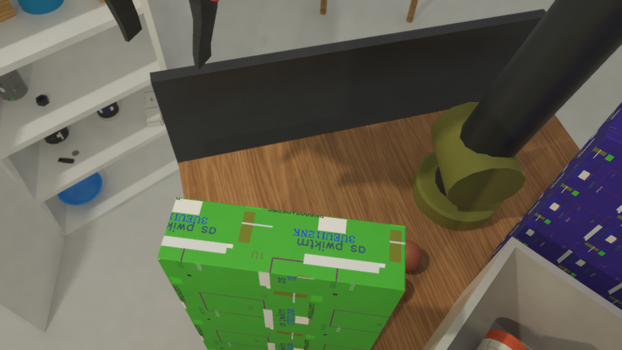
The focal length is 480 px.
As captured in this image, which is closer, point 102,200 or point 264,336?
point 264,336

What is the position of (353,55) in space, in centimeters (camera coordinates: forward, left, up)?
(76.4, -6.8, 18.9)

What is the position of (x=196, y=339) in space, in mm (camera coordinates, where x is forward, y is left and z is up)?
(1331, 316, -454)

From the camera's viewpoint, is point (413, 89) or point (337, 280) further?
point (413, 89)

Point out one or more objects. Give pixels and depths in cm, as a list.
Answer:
- box [282,276]: 34.8 cm

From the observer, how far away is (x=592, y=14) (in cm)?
43.0

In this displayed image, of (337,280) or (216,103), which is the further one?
(216,103)

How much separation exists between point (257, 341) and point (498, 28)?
0.632 m

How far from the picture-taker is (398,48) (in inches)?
30.62

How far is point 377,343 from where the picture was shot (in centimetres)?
60.9

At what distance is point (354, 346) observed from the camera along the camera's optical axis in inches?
18.94

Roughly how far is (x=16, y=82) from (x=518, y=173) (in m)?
1.156

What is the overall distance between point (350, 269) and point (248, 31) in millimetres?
1832

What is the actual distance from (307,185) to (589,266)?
1.258 feet

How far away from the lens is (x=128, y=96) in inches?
59.20

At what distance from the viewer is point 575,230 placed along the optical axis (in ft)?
1.630

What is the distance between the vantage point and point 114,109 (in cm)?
142.5

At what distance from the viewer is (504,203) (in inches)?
28.81
